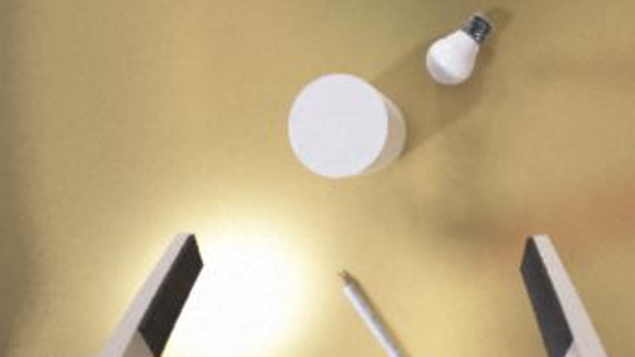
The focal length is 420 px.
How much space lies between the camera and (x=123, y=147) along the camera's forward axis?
1.198 feet

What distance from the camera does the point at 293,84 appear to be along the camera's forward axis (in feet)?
0.998

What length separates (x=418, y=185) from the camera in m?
0.277

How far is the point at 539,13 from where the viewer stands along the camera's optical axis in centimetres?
24.2

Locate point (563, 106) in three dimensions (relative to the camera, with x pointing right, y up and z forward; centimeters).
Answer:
(16.1, 4.8, 24.1)

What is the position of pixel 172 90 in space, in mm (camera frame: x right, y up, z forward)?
(-126, 75, 343)

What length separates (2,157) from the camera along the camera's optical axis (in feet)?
1.479

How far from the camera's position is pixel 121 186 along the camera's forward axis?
36.8 centimetres

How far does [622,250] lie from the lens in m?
0.229

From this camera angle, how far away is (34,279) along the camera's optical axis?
436 millimetres

